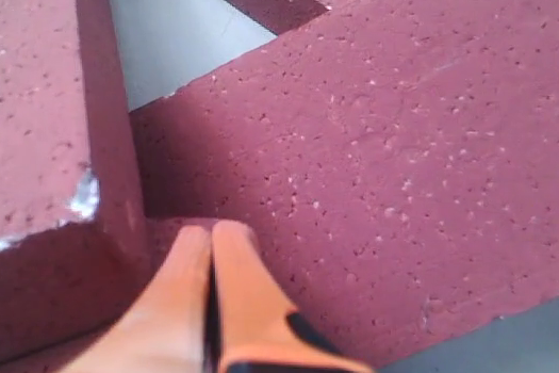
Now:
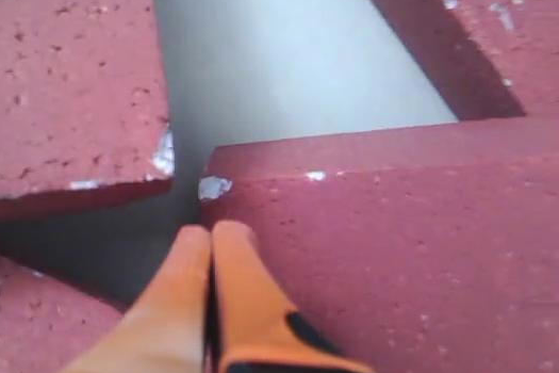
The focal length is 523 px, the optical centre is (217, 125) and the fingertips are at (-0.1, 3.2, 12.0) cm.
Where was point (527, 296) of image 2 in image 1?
[361, 128]
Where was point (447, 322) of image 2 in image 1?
[310, 176]
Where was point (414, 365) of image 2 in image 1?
[299, 228]
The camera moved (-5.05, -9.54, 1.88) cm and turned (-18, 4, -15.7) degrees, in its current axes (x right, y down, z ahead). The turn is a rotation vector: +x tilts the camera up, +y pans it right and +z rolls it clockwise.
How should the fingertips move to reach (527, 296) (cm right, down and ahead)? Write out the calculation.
In image 1: (361, 128)
Lens distortion: small
Corrected for the turn = (361, 128) rotated by (18, -4, 15.7) degrees = (344, -2)
Disparity in y = -2 - 296 = -298 px
Pixels from centre = -2 - 125 = -127 px
Depth = (focal length * move down - pixels from centre * move ahead) / disparity = (523 * (-9.54) - (-127) * 1.88) / (-298) = (-4989.42 - (-238.76)) / (-298) = -4750.66 / (-298) = 15.9 cm
Right of the camera: about 9.3 cm
Down from the camera: about 5.1 cm
From the fingertips = (right, down, depth) - fingertips = (9.3, 5.1, 15.9) - (-0.1, 3.2, 12.0) = (9.4, 1.9, 3.9) cm
Between the fingers? no
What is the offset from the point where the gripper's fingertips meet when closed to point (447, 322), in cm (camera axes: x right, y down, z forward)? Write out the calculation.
In image 1: (310, 176)
Lens distortion: small
Corrected for the turn = (310, 176) rotated by (18, -4, 15.7) degrees = (279, 31)
Disparity in y = 31 - 322 = -291 px
Pixels from centre = 31 - 125 = -94 px
Depth = (focal length * move down - pixels from centre * move ahead) / disparity = (523 * (-9.54) - (-94) * 1.88) / (-291) = (-4989.42 - (-176.72)) / (-291) = -4812.7 / (-291) = 16.5 cm
Right of the camera = (x - centre x) * depth / focal length = (447 - 217) * 16.5 / 523 = 7.3 cm
Down from the camera = (y - centre y) * depth / focal length = (322 - 125) * 16.5 / 523 = 6.2 cm
From the fingertips = (right, down, depth) - fingertips = (7.3, 6.2, 16.5) - (-0.1, 3.2, 12.0) = (7.4, 3.0, 4.5) cm
Between the fingers? no
